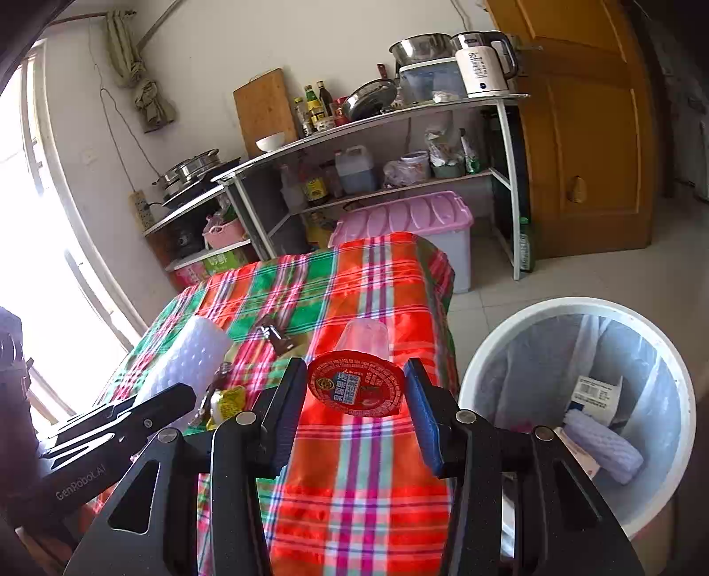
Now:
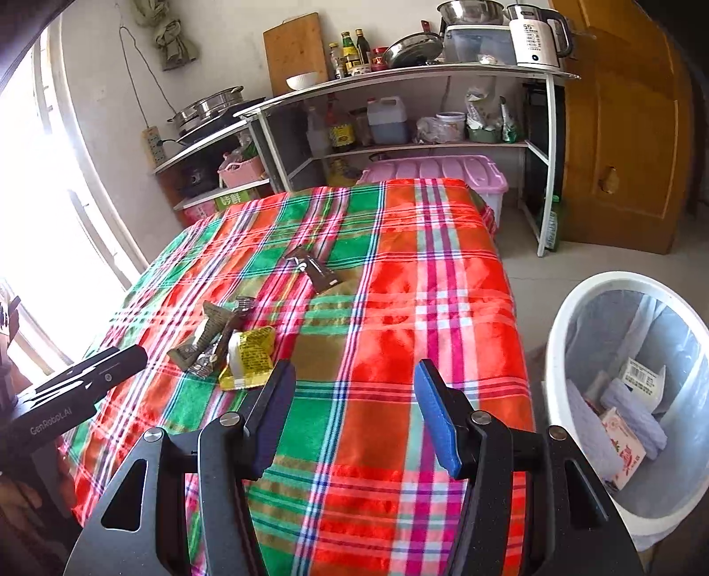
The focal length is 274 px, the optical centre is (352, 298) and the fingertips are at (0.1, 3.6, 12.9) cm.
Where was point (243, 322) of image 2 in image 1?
[223, 382]
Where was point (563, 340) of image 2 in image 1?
[477, 381]
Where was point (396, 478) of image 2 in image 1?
[328, 495]
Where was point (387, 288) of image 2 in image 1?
[330, 349]
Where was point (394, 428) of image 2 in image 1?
[327, 458]
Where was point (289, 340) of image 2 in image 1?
[256, 396]
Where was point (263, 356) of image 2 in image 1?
[236, 408]
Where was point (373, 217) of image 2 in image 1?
[326, 283]
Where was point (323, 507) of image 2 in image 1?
[278, 516]
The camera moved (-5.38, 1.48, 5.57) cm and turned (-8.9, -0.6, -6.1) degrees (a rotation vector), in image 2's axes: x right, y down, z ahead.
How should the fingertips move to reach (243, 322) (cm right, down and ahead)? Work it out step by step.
In image 1: (223, 382)
Lens distortion: too large to triangulate
Estimated depth ≈ 24.5 cm
Right of the camera ≈ -10.3 cm
Down from the camera ≈ 2.3 cm
From the fingertips = (right, down, depth) - fingertips = (-10.3, 2.3, 24.5) - (0.1, 3.6, 12.9) = (-10.4, -1.3, 11.6) cm
If I closed now, would that point be between the fingertips? no
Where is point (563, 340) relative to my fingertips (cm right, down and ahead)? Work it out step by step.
In image 1: (477, 381)
Lens distortion: too large to triangulate
Estimated depth ≈ 14.9 cm
Right of the camera ≈ 14.9 cm
Down from the camera ≈ 3.0 cm
From the fingertips = (right, down, depth) - fingertips = (14.9, 3.0, 14.9) - (0.1, 3.6, 12.9) = (14.8, -0.6, 2.0) cm
If I closed now, would that point be between the fingertips? no
